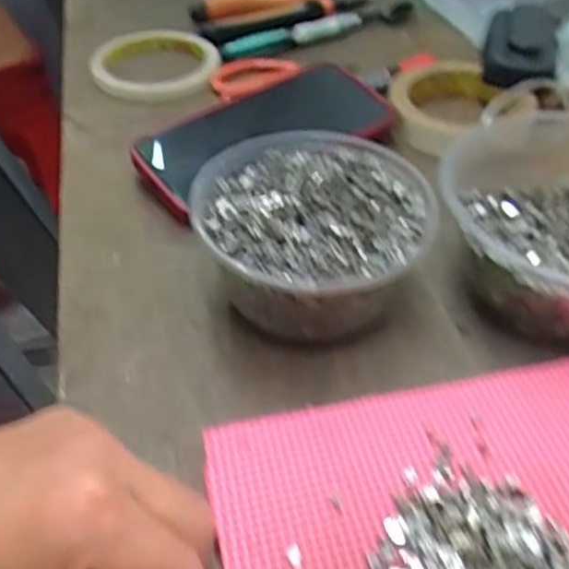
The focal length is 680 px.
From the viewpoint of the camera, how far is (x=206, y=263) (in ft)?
1.226

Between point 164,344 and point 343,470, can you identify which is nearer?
point 343,470

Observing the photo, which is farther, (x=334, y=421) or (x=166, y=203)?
(x=166, y=203)

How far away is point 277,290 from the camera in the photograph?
297 millimetres

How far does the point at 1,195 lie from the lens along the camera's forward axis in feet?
2.516

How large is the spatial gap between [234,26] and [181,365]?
0.328 metres

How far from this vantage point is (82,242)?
0.385 metres

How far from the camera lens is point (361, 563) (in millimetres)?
244

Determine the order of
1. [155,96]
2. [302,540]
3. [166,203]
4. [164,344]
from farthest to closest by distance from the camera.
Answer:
[155,96] → [166,203] → [164,344] → [302,540]

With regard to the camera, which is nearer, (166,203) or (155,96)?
(166,203)

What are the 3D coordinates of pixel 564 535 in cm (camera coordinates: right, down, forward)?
(10.3, 9.2, 25.0)

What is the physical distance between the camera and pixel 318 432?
28.7 cm

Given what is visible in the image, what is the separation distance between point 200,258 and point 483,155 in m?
0.202

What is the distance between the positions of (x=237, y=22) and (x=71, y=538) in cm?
45.5

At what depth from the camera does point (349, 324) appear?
0.326m

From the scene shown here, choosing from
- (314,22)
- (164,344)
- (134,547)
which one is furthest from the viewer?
(314,22)

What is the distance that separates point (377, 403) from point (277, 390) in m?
0.052

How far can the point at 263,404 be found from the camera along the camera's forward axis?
1.043 ft

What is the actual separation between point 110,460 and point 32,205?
0.660 m

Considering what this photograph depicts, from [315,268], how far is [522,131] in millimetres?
243

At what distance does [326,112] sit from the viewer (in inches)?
19.50

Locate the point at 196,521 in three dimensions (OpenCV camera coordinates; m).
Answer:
(-0.029, 0.080, 0.229)

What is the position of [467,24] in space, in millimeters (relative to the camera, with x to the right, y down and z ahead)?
(196, -280, 734)
